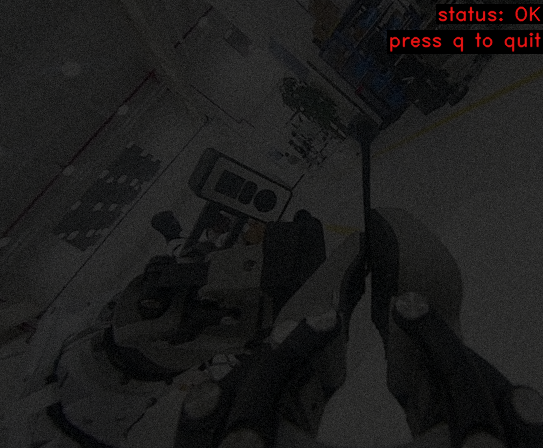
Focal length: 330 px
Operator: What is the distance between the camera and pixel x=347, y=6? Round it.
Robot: 4.7 metres
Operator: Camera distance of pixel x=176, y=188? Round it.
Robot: 8.4 metres
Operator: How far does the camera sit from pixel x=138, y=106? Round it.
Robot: 8.6 metres
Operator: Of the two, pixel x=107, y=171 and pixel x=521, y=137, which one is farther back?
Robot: pixel x=107, y=171
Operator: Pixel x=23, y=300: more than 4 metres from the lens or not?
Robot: yes
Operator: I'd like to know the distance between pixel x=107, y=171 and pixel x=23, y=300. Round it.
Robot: 3.1 metres
